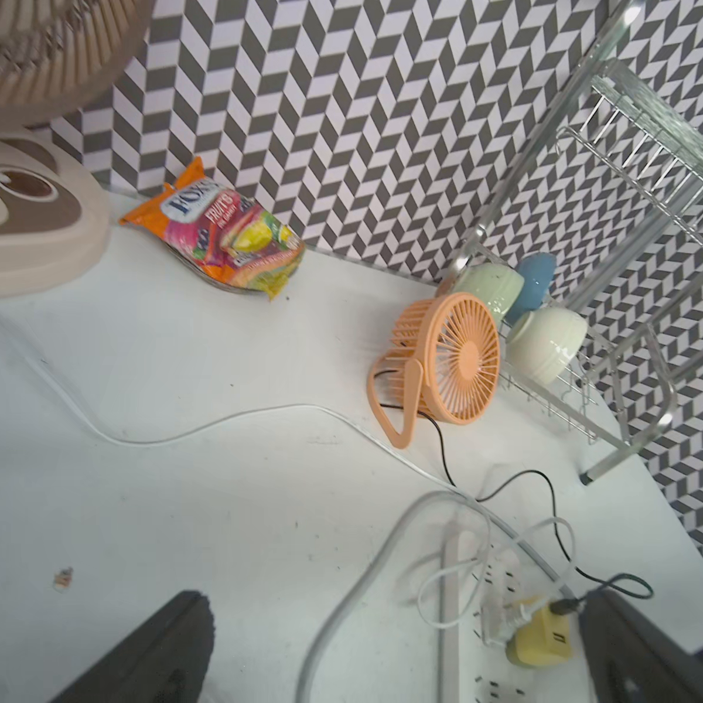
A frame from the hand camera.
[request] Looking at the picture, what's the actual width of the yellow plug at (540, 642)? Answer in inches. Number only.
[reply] 1.9
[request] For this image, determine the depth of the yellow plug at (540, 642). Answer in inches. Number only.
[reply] 11.7
